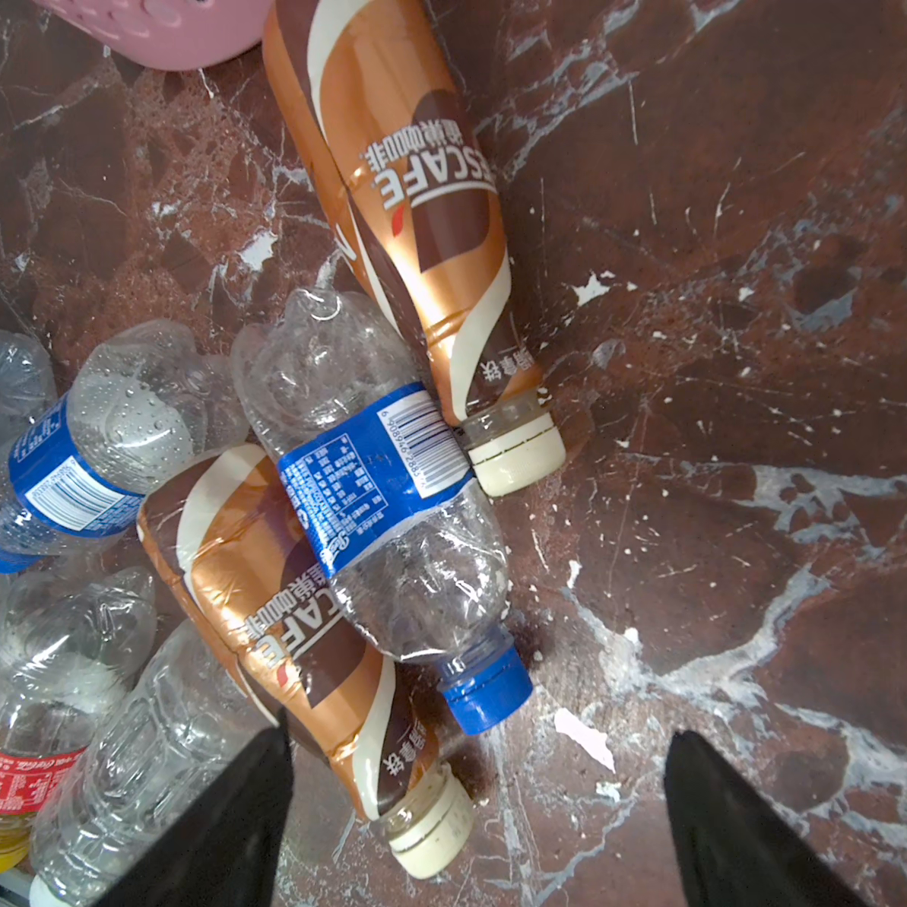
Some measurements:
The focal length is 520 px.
I'd like the distance from the camera to the blue-labelled bottle near (391, 502).
(A) 7.1 inches
(B) 12.1 inches

(A)

How long is the blue-labelled bottle near (391, 502) in reality?
(A) 3.2 inches
(B) 1.7 inches
(C) 6.1 inches

(C)

I'm wondering whether the blue-labelled bottle near (391, 502) is less wide than 1 inch.
(A) No
(B) Yes

(A)

